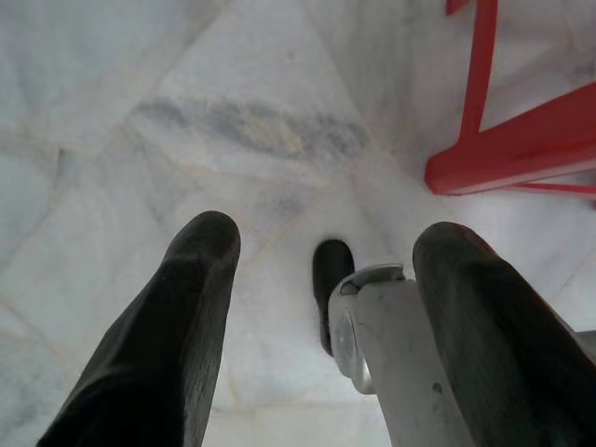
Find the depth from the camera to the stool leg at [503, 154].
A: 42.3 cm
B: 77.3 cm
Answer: A
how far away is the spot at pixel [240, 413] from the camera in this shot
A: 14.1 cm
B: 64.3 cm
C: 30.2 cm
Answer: B
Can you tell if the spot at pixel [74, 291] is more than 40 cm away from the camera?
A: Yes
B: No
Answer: A
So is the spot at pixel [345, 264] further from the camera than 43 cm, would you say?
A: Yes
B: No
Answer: A
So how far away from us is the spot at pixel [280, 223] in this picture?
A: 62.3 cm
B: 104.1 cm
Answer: A
